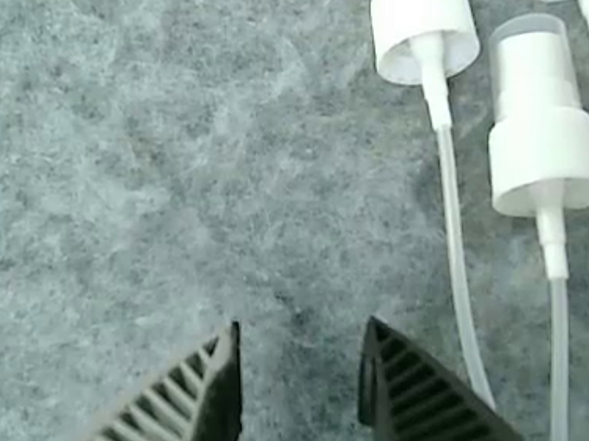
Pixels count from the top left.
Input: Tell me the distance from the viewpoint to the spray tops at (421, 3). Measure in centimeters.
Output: ~15.0 centimeters.
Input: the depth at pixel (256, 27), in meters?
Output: ~0.165 meters.
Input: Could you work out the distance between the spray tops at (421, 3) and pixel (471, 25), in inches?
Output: ~0.5 inches.
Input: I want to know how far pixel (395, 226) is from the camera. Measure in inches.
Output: ~5.9 inches.
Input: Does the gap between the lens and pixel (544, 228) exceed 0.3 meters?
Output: No.
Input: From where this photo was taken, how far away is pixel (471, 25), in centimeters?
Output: ~15.2 centimeters.
